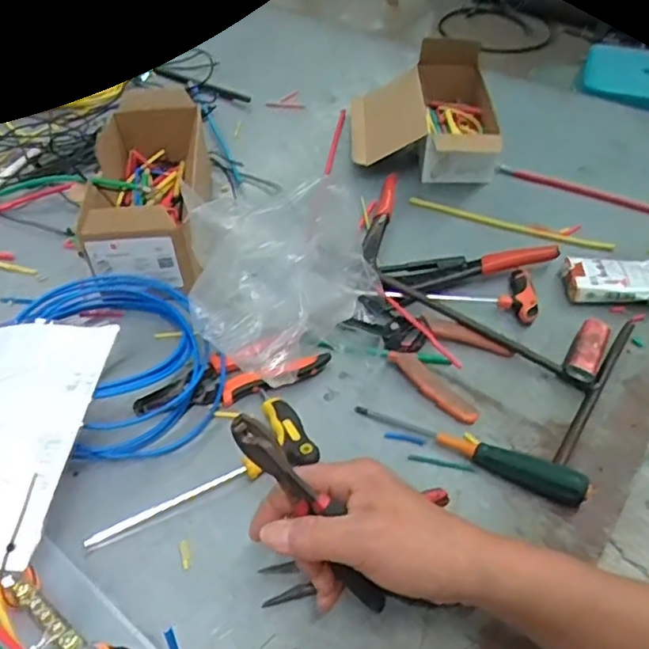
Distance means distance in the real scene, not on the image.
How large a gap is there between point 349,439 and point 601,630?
9.12 inches

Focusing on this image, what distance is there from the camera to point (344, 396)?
55.9 centimetres

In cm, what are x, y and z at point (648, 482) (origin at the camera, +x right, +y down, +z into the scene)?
(61.2, 29.8, 119.6)

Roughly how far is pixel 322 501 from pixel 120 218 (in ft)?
1.087

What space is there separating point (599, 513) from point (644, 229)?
0.362m

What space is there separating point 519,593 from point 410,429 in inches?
7.37

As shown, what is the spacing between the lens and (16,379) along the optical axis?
523 mm

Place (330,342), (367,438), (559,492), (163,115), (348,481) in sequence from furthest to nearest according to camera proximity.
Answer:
(163,115) > (330,342) > (367,438) > (559,492) > (348,481)

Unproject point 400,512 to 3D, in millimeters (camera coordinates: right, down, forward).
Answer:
(45, 111, 374)

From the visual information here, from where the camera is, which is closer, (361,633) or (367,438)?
(361,633)

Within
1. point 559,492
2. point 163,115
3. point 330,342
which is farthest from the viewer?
point 163,115

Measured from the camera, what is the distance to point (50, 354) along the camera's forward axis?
537mm

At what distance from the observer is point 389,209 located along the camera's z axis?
72.0cm

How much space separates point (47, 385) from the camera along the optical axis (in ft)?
1.669

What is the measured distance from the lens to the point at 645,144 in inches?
31.96

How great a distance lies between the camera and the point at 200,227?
584 mm

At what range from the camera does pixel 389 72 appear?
41.06 inches

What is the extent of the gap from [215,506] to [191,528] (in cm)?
2.3

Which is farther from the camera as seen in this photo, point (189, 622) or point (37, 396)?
point (37, 396)

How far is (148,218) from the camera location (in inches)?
22.64

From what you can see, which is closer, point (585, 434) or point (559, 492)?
point (559, 492)

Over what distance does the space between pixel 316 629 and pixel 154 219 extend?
14.45 inches

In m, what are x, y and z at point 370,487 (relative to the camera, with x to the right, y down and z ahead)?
(0.029, 0.100, 0.390)
